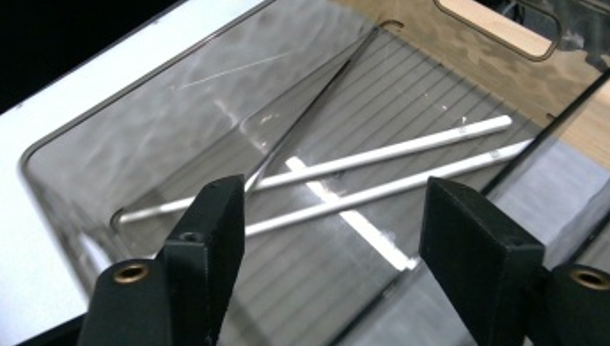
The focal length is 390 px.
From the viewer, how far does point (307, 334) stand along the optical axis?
19.7cm

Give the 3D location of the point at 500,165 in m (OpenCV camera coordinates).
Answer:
(0.118, -0.004, 0.234)

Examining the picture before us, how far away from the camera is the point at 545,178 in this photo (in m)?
0.23

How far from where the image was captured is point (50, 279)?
22.3 cm

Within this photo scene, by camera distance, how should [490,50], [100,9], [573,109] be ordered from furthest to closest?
[100,9]
[490,50]
[573,109]

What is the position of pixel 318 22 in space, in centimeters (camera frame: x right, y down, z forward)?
(0.9, -9.9, 25.5)

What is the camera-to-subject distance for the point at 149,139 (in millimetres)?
220

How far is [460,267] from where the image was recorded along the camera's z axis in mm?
87

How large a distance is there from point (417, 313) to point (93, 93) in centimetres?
27.5

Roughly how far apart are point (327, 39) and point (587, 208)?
191 millimetres

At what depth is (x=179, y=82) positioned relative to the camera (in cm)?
21.0

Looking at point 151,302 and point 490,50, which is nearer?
point 151,302

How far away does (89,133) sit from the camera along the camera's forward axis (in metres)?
0.19

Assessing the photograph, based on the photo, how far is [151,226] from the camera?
0.23 m

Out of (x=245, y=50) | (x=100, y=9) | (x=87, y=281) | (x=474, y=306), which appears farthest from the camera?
(x=100, y=9)

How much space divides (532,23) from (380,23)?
11.3 cm

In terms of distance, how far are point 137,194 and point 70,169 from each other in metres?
0.05

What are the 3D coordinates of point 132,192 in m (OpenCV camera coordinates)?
(-0.107, 0.012, 0.235)

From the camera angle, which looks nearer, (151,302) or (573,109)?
(151,302)

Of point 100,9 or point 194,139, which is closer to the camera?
point 194,139

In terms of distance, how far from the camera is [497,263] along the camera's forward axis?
7.3 cm

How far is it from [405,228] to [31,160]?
19.2cm

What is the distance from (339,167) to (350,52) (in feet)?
0.33
